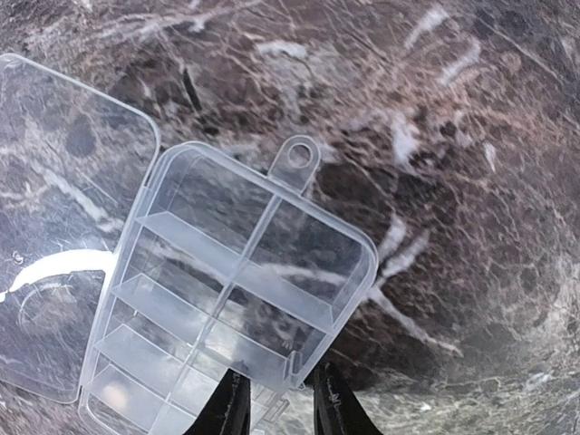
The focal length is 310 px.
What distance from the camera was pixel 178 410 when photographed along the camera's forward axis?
0.359 feet

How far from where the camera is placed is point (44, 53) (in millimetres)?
96

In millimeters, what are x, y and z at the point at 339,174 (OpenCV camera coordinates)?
(17, -13, 90)

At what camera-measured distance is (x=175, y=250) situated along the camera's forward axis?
0.326ft

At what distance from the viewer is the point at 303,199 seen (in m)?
0.09

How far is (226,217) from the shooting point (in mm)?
96

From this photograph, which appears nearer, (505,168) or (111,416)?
(505,168)

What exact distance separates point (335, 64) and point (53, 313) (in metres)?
0.15

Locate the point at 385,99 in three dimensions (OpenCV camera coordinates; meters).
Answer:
(0.031, -0.036, 0.086)

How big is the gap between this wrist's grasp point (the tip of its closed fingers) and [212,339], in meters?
0.03

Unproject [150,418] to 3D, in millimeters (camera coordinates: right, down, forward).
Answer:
(-59, 90, 112)

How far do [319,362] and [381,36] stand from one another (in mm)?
109

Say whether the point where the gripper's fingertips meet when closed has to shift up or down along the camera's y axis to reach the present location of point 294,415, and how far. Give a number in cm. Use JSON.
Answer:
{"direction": "down", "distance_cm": 2.4}

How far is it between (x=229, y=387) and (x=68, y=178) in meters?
0.10

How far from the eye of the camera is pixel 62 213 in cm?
10.4

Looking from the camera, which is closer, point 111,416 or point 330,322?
point 330,322

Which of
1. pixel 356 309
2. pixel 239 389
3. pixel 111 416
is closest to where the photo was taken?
pixel 239 389

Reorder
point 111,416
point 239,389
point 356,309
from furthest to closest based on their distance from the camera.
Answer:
point 111,416
point 356,309
point 239,389

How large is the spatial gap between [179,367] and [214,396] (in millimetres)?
44

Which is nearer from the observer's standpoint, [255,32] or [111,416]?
[255,32]

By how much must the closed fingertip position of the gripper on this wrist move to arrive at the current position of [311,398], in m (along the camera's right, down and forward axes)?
(0.011, 0.015, 0.008)

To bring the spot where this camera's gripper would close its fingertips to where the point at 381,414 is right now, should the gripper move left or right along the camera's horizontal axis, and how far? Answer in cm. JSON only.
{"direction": "right", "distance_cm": 3.8}

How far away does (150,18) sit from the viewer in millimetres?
90

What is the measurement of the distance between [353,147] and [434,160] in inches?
1.02

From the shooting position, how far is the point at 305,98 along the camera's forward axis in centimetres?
8.8

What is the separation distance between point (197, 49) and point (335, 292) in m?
0.09

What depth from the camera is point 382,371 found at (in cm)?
9.7
